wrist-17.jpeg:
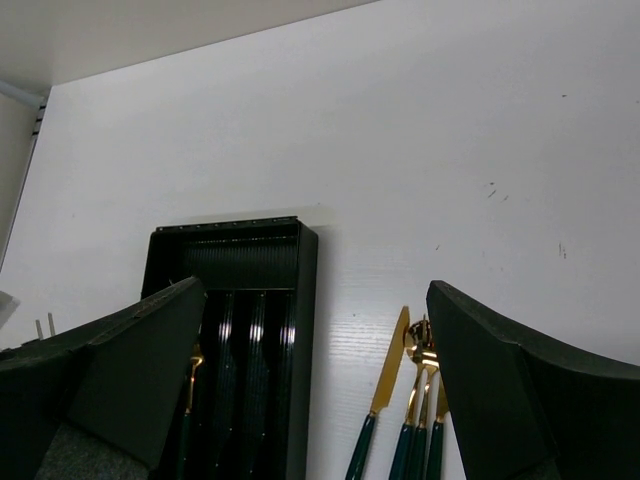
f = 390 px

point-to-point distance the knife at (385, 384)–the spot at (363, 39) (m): 0.440
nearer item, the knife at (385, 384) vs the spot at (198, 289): spot at (198, 289)
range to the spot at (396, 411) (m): 0.393
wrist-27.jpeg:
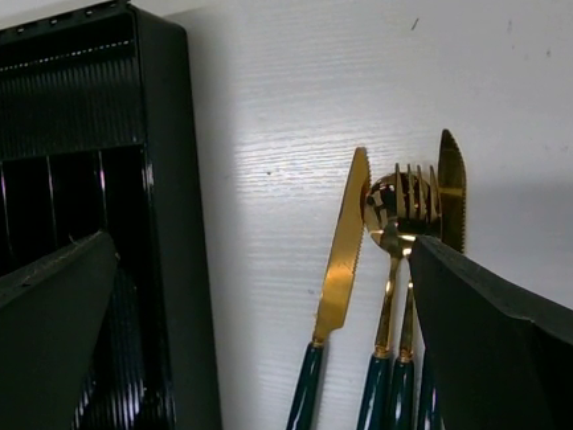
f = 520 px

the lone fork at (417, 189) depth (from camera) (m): 0.269
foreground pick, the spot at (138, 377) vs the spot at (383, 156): spot at (383, 156)
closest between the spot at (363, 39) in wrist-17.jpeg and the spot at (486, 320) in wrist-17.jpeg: spot at (486, 320) in wrist-17.jpeg
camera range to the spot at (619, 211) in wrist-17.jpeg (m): 0.368
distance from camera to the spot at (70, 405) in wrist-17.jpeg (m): 0.074
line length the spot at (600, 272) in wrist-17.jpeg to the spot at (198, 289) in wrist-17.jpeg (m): 0.370
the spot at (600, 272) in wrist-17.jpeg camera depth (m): 0.360
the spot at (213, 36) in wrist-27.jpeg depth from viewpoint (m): 0.314
